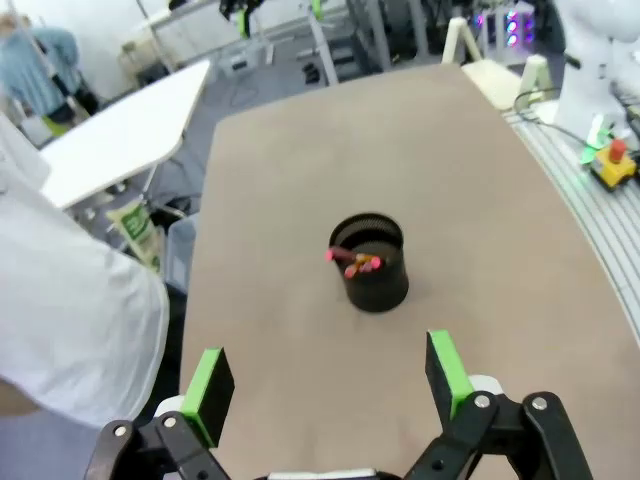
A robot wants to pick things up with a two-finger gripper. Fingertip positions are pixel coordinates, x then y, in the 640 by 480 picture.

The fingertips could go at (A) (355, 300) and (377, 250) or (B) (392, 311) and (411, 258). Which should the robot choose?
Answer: A

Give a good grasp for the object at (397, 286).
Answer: [[326, 269], [409, 262]]

